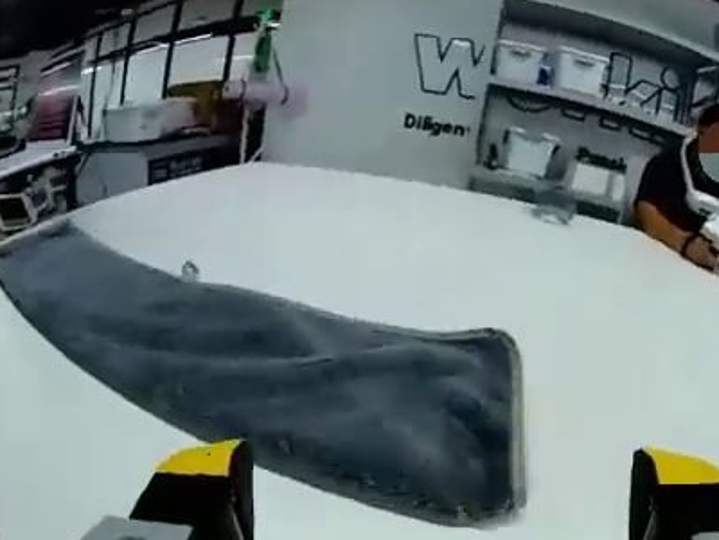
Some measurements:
In camera coordinates, the spot at (434, 63) has a depth of 237 cm.
The depth of the spot at (448, 335) is 35 cm.
The z-distance from the camera to the spot at (498, 49) is 176 cm.
Of the spot at (592, 265) and the spot at (538, 146), the one in front from the camera's view is the spot at (592, 265).
From the lens, the spot at (543, 121) is about 212 cm away.
In camera coordinates, the spot at (489, 173) has a depth of 209 cm.
